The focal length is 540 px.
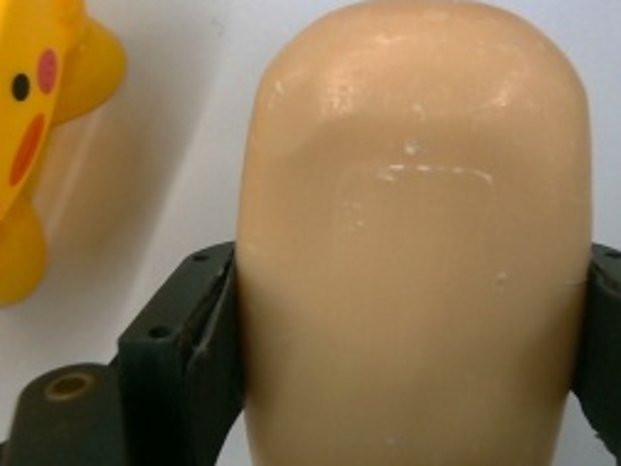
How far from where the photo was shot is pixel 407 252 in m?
0.077

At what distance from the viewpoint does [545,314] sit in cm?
8.0

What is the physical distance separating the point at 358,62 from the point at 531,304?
44mm

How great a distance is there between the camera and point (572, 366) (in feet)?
0.284

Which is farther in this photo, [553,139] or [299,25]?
[299,25]

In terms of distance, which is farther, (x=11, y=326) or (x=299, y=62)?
(x=11, y=326)

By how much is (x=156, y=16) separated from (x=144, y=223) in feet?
0.211

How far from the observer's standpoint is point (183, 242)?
6.20 inches

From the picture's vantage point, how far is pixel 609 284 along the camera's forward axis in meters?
0.080

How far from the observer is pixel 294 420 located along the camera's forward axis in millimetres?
86

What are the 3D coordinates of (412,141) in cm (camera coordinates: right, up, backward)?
(1.4, 1.3, -7.4)

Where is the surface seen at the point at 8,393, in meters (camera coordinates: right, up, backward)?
(-0.085, -0.045, -0.158)

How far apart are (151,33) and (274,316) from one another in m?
0.119

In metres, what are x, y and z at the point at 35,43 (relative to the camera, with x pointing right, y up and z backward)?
(-0.058, 0.040, -0.118)

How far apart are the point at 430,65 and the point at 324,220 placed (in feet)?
0.087

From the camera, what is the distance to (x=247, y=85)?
0.162 meters

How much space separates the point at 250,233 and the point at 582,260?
54mm

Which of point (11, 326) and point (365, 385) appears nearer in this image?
point (365, 385)

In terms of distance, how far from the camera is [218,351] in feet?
0.265

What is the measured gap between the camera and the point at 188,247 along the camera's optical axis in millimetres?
157
